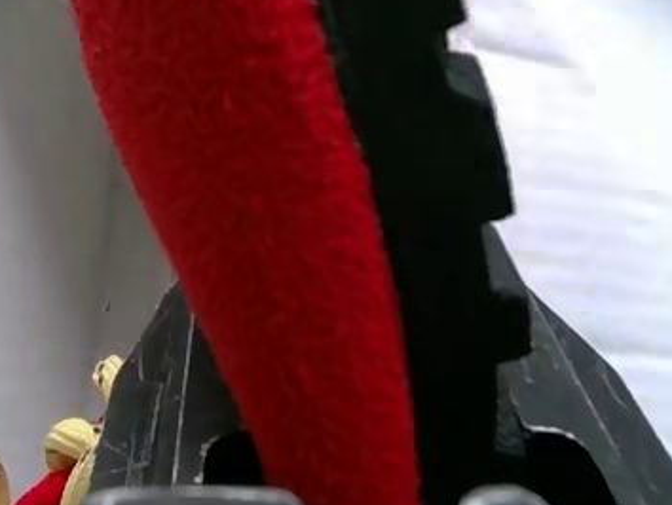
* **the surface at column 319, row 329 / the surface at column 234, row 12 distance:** 2.4 cm
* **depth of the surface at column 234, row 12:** 5.2 cm
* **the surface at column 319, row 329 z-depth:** 5.6 cm
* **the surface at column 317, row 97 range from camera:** 5.4 cm
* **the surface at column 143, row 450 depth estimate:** 6.3 cm
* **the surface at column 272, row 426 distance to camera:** 5.8 cm
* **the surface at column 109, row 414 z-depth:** 6.8 cm
